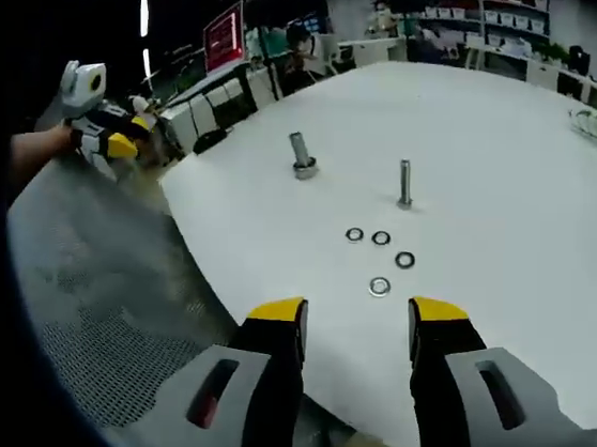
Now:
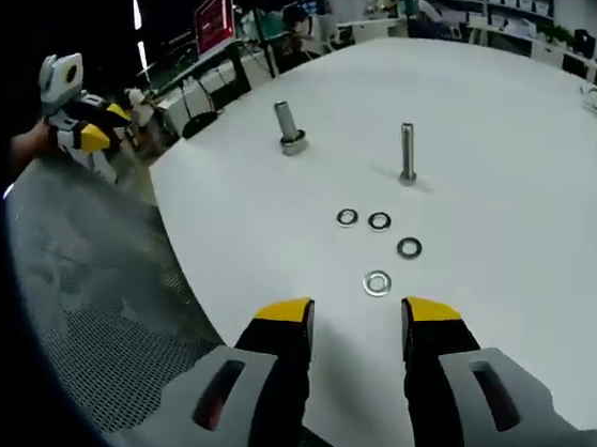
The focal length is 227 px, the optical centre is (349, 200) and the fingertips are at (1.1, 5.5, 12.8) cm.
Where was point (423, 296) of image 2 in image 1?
[429, 297]
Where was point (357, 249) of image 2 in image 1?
[362, 261]
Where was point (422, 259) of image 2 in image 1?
[415, 269]
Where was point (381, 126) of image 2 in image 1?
[382, 156]
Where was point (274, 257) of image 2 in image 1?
[289, 267]
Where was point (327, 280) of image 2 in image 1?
[335, 287]
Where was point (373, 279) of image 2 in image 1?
[376, 284]
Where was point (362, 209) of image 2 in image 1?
[366, 228]
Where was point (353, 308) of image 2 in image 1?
[357, 308]
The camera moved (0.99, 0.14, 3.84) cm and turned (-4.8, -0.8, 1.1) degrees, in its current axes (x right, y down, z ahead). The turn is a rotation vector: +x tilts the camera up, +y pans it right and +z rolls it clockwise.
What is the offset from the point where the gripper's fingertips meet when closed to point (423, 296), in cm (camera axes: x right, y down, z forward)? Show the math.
Match in image 1: (429, 297)
Lens distortion: too large to triangulate
Estimated depth: about 13.7 cm
Right of the camera: about 5.0 cm
Down from the camera: about 6.4 cm
Offset = (right, down, depth) - fingertips = (5.0, 6.4, 13.7) - (1.1, 5.5, 12.8) = (3.9, 0.9, 0.9) cm
Would the fingertips close on that exact spot? maybe
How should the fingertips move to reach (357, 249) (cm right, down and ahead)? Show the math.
Match in image 1: (362, 261)
Lens distortion: small
Corrected for the turn = (362, 261) rotated by (4.8, 0.8, -1.1) degrees = (366, 241)
Shift in x = 366 - 357 = 9 px, too small to triangulate
Estimated depth: about 17.3 cm
Right of the camera = (x - centre x) * depth / focal length = (357 - 349) * 17.3 / 227 = 0.6 cm
Down from the camera = (y - centre y) * depth / focal length = (249 - 200) * 17.3 / 227 = 3.7 cm
Offset = (right, down, depth) - fingertips = (0.6, 3.7, 17.3) - (1.1, 5.5, 12.8) = (-0.5, -1.8, 4.5) cm
Would the fingertips close on that exact spot? no
